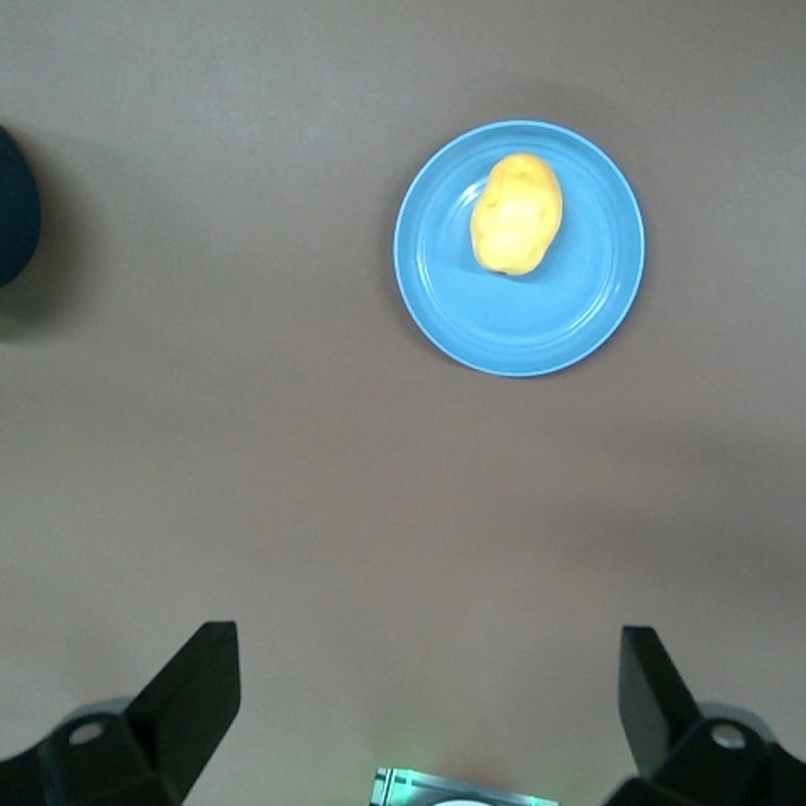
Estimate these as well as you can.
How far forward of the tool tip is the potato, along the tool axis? about 34.0 cm
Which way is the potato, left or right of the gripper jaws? right
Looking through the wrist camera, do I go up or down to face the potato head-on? up
